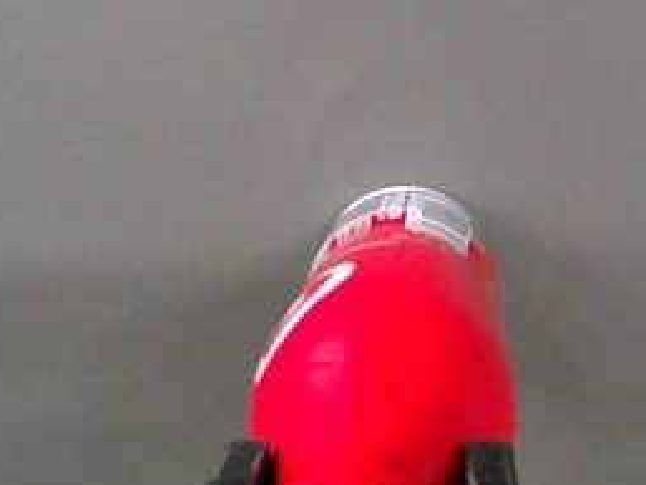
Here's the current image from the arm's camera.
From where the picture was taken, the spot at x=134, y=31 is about 29 cm away.
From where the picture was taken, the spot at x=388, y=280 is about 20 cm away.
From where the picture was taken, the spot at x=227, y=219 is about 30 cm away.
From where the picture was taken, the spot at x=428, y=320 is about 19 cm away.
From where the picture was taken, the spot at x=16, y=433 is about 32 cm away.
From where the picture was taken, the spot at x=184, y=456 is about 32 cm away.
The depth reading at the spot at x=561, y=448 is 30 cm.
